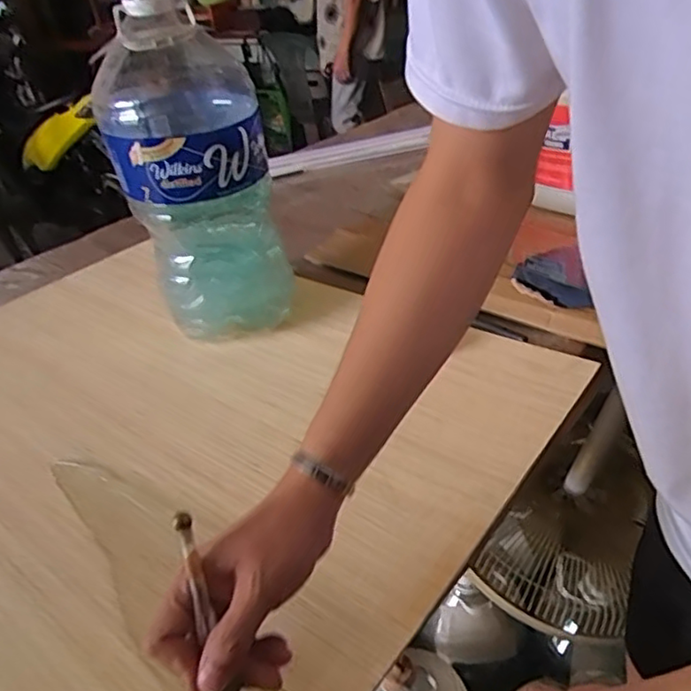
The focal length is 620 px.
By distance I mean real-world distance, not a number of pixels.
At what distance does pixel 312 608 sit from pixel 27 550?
0.897 ft

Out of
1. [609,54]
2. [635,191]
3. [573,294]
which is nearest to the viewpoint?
[609,54]

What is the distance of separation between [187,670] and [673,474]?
0.295 meters

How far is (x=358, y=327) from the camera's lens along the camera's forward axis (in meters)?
0.436

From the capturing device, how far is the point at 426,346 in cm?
43.0

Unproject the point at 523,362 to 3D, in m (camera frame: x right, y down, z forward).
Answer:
(0.196, 0.018, 0.669)

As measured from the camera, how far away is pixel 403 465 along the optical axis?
1.917ft

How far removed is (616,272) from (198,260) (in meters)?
0.532

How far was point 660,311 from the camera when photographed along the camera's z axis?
27.9 centimetres

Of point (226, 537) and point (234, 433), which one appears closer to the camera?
point (226, 537)

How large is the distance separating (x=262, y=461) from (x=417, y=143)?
0.996 m

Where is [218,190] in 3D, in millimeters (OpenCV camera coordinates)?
(-133, -164, 669)

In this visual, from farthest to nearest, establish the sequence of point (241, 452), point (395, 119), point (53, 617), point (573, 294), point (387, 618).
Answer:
point (395, 119) → point (573, 294) → point (241, 452) → point (53, 617) → point (387, 618)

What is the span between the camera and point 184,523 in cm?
38.6

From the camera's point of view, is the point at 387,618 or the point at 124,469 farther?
the point at 124,469

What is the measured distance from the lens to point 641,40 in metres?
0.216

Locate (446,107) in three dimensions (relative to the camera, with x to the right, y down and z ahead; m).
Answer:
(0.057, -0.135, 0.345)

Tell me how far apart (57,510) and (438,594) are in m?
0.368

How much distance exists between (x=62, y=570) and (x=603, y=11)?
1.840 ft

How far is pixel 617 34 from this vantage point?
219 millimetres

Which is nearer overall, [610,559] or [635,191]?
[635,191]

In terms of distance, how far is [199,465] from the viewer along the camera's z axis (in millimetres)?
624

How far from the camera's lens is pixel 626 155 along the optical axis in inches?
9.64
